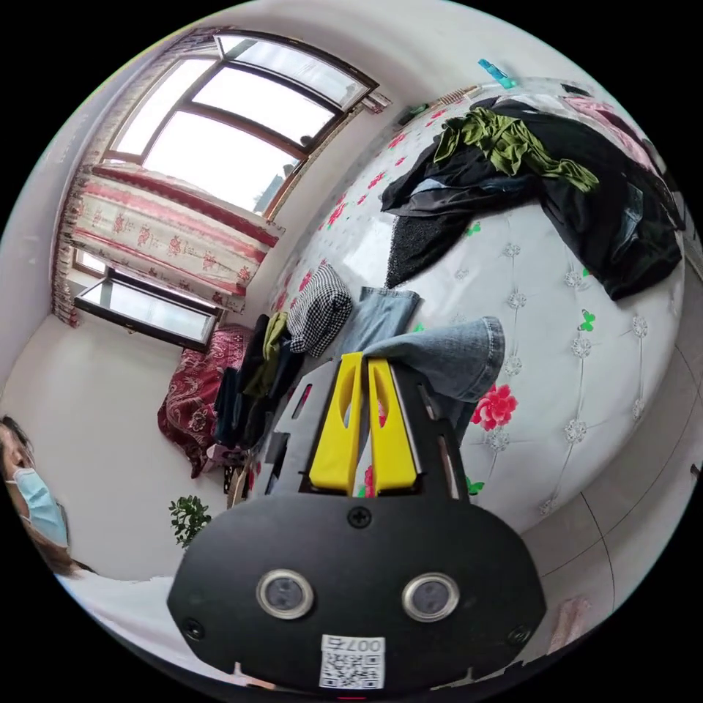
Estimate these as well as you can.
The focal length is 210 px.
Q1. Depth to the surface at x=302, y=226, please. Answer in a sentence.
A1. The camera is 148.6 cm from the surface at x=302, y=226.

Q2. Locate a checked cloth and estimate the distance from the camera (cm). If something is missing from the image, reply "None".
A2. x=318, y=311, 64.5 cm

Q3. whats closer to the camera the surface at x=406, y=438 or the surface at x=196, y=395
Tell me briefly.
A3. The surface at x=406, y=438.

